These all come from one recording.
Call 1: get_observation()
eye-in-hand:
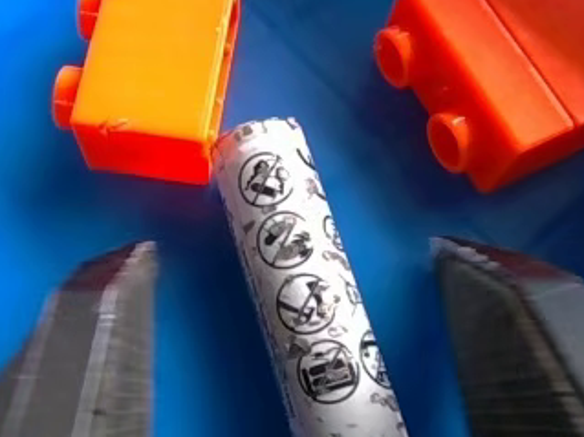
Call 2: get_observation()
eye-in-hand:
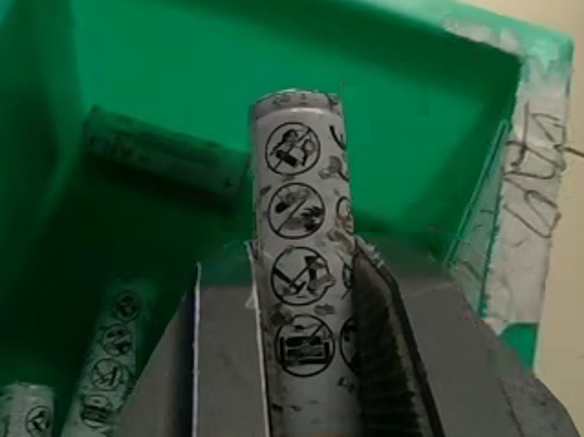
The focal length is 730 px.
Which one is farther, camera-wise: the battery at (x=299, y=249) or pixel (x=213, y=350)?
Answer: the battery at (x=299, y=249)
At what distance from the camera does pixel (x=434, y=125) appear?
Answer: 173 mm
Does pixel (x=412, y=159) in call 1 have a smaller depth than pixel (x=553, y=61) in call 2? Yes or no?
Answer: yes
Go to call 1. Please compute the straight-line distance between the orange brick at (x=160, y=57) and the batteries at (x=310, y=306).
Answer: 40 mm
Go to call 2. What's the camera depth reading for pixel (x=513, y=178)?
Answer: 146 mm
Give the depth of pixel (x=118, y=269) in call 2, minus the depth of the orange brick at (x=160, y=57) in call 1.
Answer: 95 mm
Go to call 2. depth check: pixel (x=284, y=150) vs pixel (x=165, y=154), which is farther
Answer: pixel (x=165, y=154)
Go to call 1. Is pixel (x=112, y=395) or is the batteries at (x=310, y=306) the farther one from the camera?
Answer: the batteries at (x=310, y=306)
